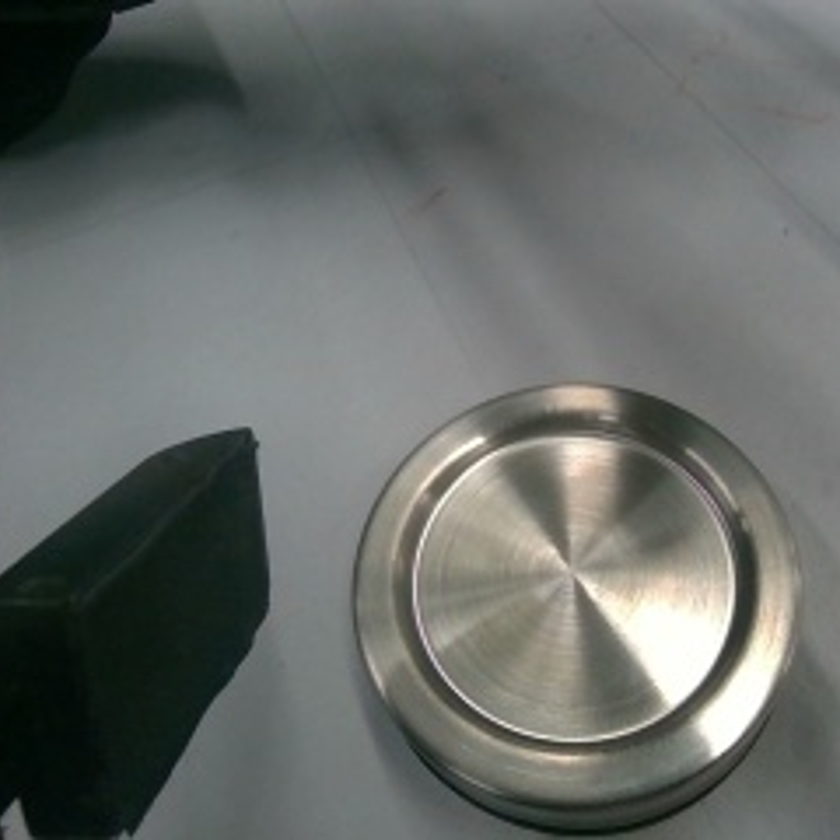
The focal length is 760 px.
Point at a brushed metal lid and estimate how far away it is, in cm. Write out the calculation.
Location: (575, 568)
Opposite edges: (355, 607), (792, 607)
Apparent span = 792 − 355 = 437 px
Physical span ≈ 6.9 cm
Depth = focal length × physical span / apparent span = 760 × 6.9 / 437 = 12.0 cm
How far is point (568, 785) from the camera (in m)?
0.107
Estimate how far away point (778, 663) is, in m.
0.112
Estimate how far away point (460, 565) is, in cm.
12.6
